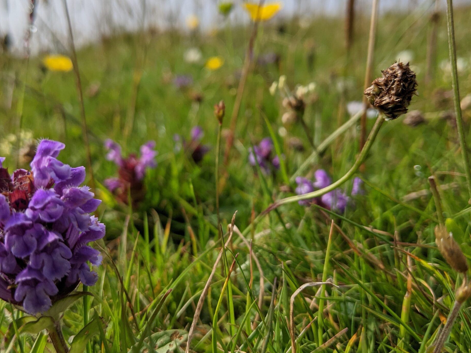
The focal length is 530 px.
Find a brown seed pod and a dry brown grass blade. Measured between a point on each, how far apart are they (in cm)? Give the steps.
Brown seed pod: at (392, 90), depth ≈ 10.6 cm
Dry brown grass blade: at (205, 292), depth ≈ 11.6 cm
Gap in the image plane ≈ 5.7 cm
Depth gap = 11.6 - 10.6 = 1.0 cm
Distance = sqrt(gap in the image plane^2 + depth gap^2) = sqrt(5.7^2 + 1.0^2) = 5.8 cm
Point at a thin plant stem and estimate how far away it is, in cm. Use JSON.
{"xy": [437, 199], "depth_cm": 12.1}
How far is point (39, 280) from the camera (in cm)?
9.8
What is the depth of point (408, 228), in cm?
16.3
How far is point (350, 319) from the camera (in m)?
0.13
